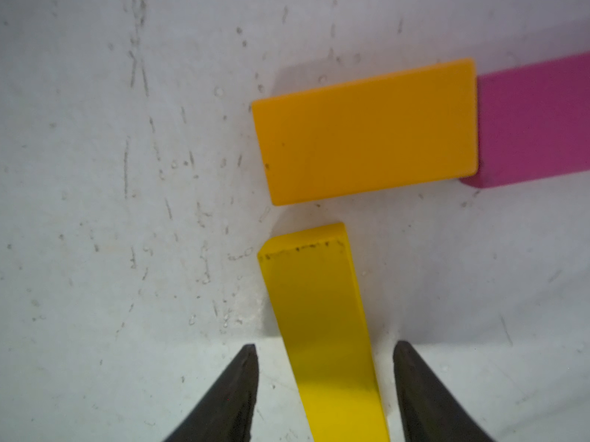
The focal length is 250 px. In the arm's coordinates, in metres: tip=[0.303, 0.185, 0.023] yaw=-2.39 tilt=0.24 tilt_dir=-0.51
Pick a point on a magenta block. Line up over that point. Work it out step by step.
Magenta block: at (582, 108)
Where the gripper would land: (325, 357)
Gap right in the picture ≈ 0.068 m
Gap up in the picture ≈ 0.082 m
Picture right, in the arm's axes = (cos(yaw), sin(yaw)) = (cos(-2.39), sin(-2.39)) = (-0.731, -0.683)
Picture up, in the arm's axes = (-sin(yaw), cos(yaw)) = (0.683, -0.731)
Move = gap right × picture right + gap up × picture up = 0.068 × (-0.731, -0.683) + 0.082 × (0.683, -0.731) = (0.006, -0.106) m
Target = tip + move = (0.303, 0.185) + (0.006, -0.106) = (0.309, 0.079) m
Distance to move = √(0.006² + (-0.106)²) = 0.106 m
Lined up before the move (within 0.02 m)? 0.106 ≥ 0.02, so no
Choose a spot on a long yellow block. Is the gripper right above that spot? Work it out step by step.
Long yellow block: at (318, 324)
Where the gripper would land: (325, 357)
Gap right in the picture ≈ -0.001 m
Gap up in the picture ≈ 0.016 m
Picture right, in the arm's axes = (cos(yaw), sin(yaw)) = (cos(-2.39), sin(-2.39)) = (-0.731, -0.683)
Picture up, in the arm's axes = (-sin(yaw), cos(yaw)) = (0.683, -0.731)
Move = gap right × picture right + gap up × picture up = -0.001 × (-0.731, -0.683) + 0.016 × (0.683, -0.731) = (0.012, -0.011) m
Target = tip + move = (0.303, 0.185) + (0.012, -0.011) = (0.315, 0.174) m
Distance to move = √(0.012² + (-0.011)²) = 0.016 m
Lined up (within 0.02 m)? 0.016 < 0.02, so yes
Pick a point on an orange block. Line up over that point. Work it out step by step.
Orange block: at (365, 131)
Where the gripper would land: (325, 357)
Gap right in the picture ≈ 0.011 m
Gap up in the picture ≈ 0.076 m
Picture right, in the arm's axes = (cos(yaw), sin(yaw)) = (cos(-2.39), sin(-2.39)) = (-0.731, -0.683)
Picture up, in the arm's axes = (-sin(yaw), cos(yaw)) = (0.683, -0.731)
Move = gap right × picture right + gap up × picture up = 0.011 × (-0.731, -0.683) + 0.076 × (0.683, -0.731) = (0.044, -0.063) m
Target = tip + move = (0.303, 0.185) + (0.044, -0.063) = (0.347, 0.122) m
Distance to move = √(0.044² + (-0.063)²) = 0.077 m
Lined up before the move (within 0.02 m)? 0.077 ≥ 0.02, so no
